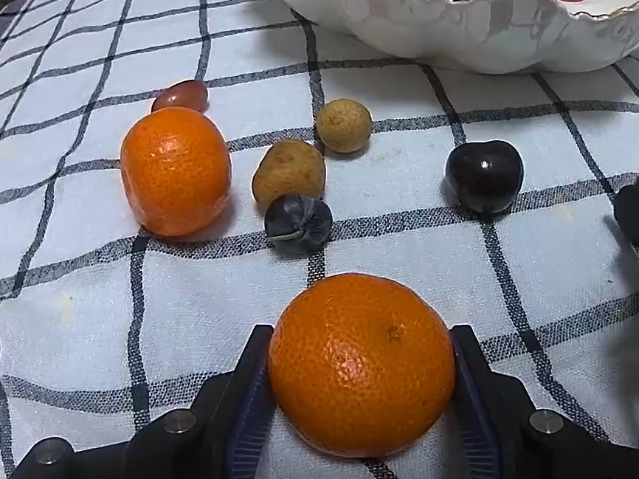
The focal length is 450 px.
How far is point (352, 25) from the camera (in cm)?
18.7
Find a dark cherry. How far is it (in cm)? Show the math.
Location: (483, 173)
Opposite edges: (482, 143), (488, 214)
Size in the image = √((488 - 482)² + (214 - 143)²) = 71 px
Real size ≈ 2.5 cm
Distance = focal length · real size / size in the image = 450 · 2.5 / 71 = 15.8 cm
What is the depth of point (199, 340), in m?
0.129
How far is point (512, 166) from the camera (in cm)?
15.2
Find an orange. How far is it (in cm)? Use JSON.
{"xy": [360, 356], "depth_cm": 9.2}
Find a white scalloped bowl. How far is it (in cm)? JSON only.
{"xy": [475, 7], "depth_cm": 15.0}
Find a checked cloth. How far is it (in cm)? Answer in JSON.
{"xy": [16, 313], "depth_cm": 13.0}
